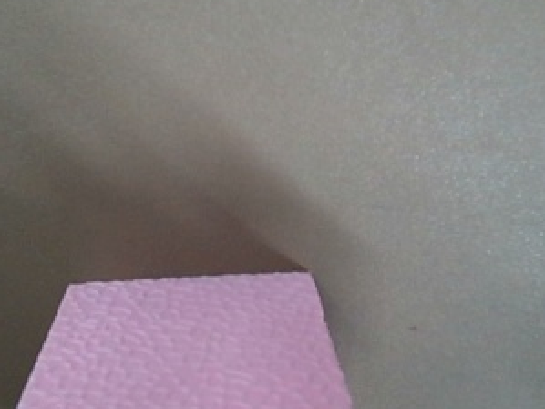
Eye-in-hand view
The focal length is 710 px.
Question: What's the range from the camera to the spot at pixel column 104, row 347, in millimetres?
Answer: Roughly 137 mm

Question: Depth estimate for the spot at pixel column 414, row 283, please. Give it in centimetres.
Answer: Roughly 17.8 cm

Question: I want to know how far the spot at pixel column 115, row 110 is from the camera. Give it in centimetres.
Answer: Roughly 15.8 cm

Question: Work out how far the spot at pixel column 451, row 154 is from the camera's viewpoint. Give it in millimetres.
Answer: Roughly 168 mm

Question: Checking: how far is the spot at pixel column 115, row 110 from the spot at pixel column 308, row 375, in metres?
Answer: Roughly 0.074 m

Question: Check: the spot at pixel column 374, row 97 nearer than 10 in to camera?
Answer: Yes

